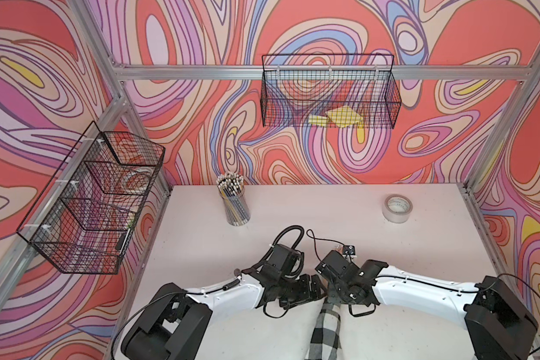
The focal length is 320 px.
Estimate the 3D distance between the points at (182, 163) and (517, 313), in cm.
110.3
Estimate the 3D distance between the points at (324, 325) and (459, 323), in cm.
40.9
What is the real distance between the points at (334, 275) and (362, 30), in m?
0.659
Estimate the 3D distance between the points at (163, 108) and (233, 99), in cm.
22.8
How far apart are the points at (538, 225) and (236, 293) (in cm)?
85.6
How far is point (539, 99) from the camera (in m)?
0.919
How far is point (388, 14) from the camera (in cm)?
83.1
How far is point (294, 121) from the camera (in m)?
1.068
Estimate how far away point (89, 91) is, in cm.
83.3
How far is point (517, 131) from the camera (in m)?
1.007
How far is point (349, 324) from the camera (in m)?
0.887
